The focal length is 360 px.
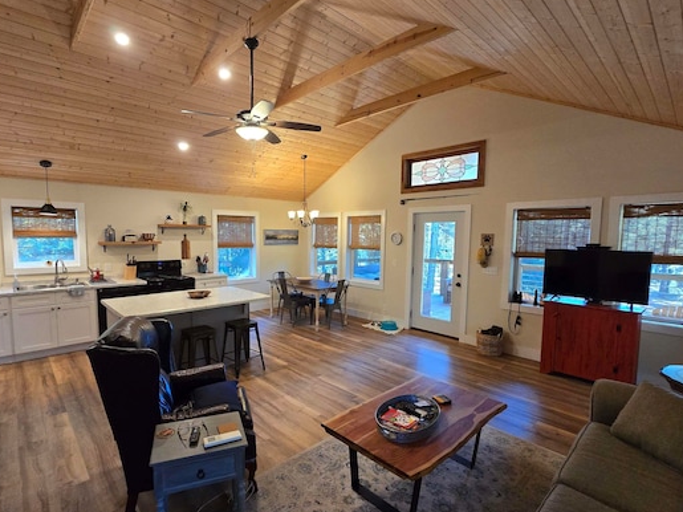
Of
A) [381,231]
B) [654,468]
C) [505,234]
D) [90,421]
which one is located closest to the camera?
[654,468]

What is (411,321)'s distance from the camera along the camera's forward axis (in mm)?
6354

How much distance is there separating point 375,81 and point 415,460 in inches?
183

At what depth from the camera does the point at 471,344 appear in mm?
5510

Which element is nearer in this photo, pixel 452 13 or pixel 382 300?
pixel 452 13

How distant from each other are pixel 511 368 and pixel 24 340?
6135mm

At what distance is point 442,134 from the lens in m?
5.73

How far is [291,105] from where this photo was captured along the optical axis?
5.00 meters

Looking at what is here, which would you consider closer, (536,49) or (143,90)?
(536,49)

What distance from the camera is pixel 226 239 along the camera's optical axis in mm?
7029

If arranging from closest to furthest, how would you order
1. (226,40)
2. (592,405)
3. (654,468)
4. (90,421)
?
(654,468) → (592,405) → (90,421) → (226,40)

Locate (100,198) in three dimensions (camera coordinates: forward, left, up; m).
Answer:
(5.42, 3.78, 0.90)

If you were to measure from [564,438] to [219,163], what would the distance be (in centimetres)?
555

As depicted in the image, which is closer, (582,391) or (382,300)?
(582,391)

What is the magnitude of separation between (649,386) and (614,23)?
2.11m

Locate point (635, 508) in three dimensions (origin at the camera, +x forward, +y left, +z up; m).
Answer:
(1.65, -1.30, -1.13)

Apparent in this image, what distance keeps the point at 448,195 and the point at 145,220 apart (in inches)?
197

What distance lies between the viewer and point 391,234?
6.51m

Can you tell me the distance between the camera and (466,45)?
10.6 ft

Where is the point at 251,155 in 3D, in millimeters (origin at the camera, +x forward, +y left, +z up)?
(5829, 1485, 1623)

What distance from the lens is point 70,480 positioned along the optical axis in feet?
7.44

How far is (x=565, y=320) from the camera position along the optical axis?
433 cm

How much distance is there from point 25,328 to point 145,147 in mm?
2778
